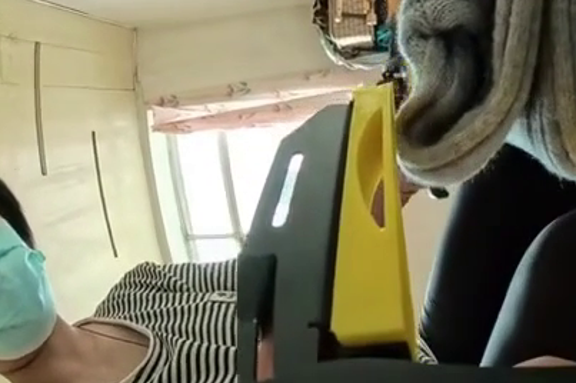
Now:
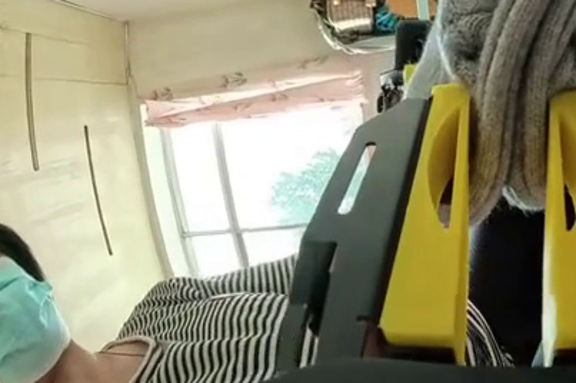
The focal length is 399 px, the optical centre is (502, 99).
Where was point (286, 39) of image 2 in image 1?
[290, 51]
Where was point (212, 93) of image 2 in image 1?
[217, 102]
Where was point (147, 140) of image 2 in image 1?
[154, 145]
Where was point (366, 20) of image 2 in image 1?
[367, 37]
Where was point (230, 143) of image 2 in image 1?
[234, 150]
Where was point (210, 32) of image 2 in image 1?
[216, 41]
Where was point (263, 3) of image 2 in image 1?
[268, 15]
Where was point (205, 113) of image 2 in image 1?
[210, 121]
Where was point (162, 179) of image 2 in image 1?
[167, 183]
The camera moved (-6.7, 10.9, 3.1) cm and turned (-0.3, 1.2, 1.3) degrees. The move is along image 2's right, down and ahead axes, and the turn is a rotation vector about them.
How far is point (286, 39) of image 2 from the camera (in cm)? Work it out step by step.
In image 1: (290, 51)
Lens distortion: too large to triangulate
Estimated depth ≈ 293.7 cm
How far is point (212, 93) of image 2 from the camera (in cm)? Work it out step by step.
In image 1: (217, 102)
Lens distortion: too large to triangulate
Estimated depth ≈ 275.2 cm
